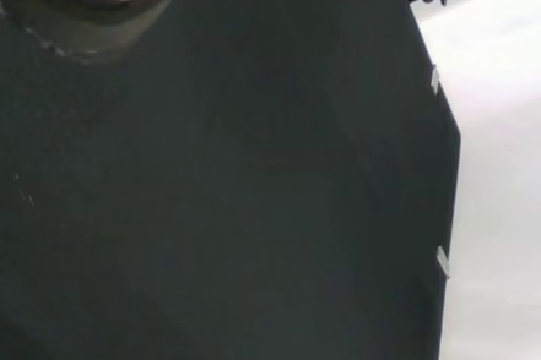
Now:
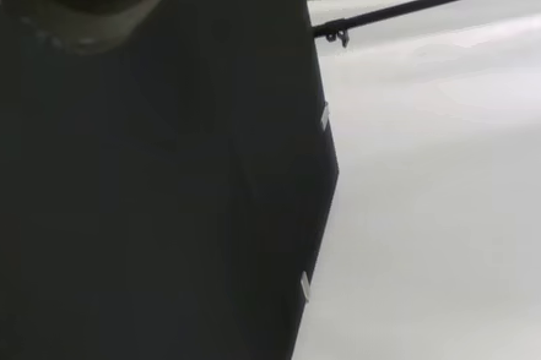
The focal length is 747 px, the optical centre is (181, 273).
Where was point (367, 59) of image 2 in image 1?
[469, 12]
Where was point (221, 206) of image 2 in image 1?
[335, 191]
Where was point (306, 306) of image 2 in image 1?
[447, 283]
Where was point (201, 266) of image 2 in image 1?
[324, 256]
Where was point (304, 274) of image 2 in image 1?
[440, 249]
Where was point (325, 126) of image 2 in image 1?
[437, 90]
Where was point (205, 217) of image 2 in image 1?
[320, 205]
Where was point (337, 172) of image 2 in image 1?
[459, 135]
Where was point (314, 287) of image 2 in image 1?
[454, 261]
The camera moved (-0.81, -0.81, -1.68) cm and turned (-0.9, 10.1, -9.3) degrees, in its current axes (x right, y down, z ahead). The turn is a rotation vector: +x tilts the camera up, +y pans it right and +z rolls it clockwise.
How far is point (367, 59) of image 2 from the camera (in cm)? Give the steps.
Match in image 1: (469, 12)
Lens distortion: small
With the camera's turn undone = (469, 12) rotated by (0.9, -10.1, 9.3) degrees = (364, 51)
Parallax in y = 51 - 59 = -8 px, too small to triangulate
Depth ≈ 132.8 cm
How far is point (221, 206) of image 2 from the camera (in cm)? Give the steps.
Match in image 1: (335, 191)
Lens distortion: small
With the camera's turn undone = (335, 191) rotated by (0.9, -10.1, 9.3) degrees = (214, 196)
Parallax in y = 196 - 206 = -10 px
Pixels from centre = 196 - 273 = -77 px
Depth = (focal length × move down - pixels from centre × move ahead) / parallax = (747 × (-0.81) - (-77) × (-1.68)) / (-10) = (-605.07 - 129.36) / (-10) = -734.43 / (-10) = 73.4 cm
